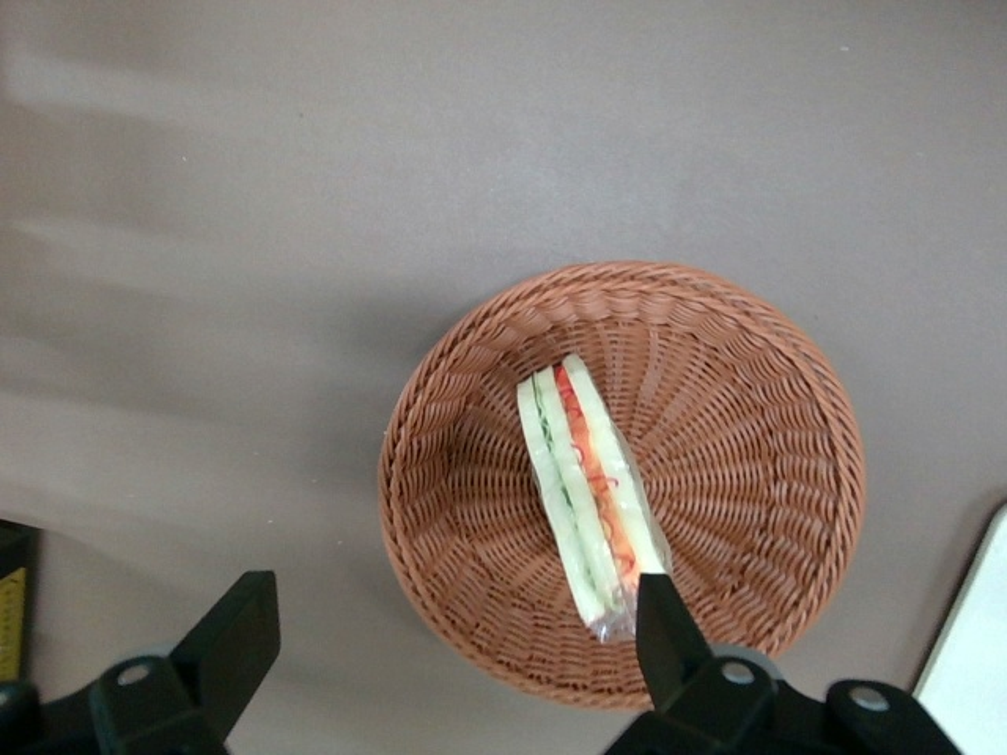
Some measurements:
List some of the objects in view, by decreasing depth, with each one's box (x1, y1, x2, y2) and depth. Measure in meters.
- brown wicker basket: [379, 263, 864, 708], 0.401 m
- wrapped sandwich: [518, 355, 672, 642], 0.331 m

